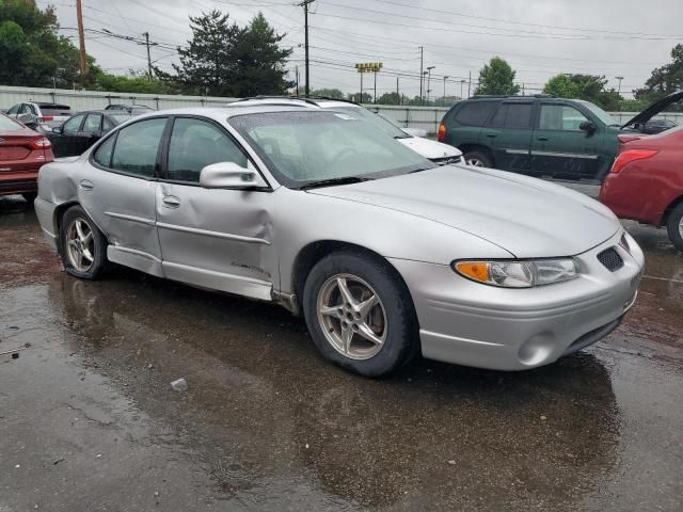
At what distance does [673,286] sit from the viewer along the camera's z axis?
5191 mm

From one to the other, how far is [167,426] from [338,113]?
2.71 m

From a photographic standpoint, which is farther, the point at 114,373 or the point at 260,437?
the point at 114,373

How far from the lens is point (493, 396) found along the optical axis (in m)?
3.23

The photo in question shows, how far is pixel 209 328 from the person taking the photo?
13.9 ft

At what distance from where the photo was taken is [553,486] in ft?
8.09

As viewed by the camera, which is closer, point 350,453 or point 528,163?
point 350,453

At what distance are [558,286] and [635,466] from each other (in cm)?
85

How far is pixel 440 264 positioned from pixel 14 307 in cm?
347

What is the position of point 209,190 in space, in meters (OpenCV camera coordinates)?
(-0.86, -0.43, 3.95)

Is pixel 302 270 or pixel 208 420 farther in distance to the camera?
pixel 302 270

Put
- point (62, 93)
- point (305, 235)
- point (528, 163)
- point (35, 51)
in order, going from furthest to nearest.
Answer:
point (35, 51), point (62, 93), point (528, 163), point (305, 235)

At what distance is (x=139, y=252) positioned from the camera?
4555mm

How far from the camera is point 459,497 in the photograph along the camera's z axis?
7.88 feet

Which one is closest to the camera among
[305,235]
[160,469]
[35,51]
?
[160,469]

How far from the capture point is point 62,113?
20906 mm

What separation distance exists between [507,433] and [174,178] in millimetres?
2754

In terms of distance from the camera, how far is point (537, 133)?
10.4 m

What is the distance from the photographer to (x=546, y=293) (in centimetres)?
285

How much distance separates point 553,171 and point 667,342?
6.82m

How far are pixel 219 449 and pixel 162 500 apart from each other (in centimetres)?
39

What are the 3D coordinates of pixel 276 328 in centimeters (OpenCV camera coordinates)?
(-45, 50, 422)

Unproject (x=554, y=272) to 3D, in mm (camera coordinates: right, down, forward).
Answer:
(1032, 80, 2939)
